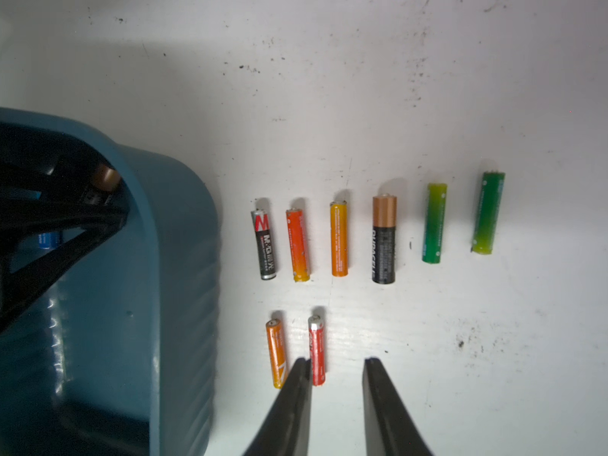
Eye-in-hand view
Looking at the image, how far left or right of the fingertips is the red battery @ <316, 349> in millimetres? Answer in a sentence.
With respect to the gripper tips, the lateral displacement of the red battery @ <316, 349> is 9 mm left.
Are my fingertips within 120 mm of the copper-ended battery @ <105, 177>?
no
depth from camera for the red battery @ <316, 349>
(Unit: millimetres) Answer in a sentence.
The z-distance from the camera to the red battery @ <316, 349> is 166 mm.
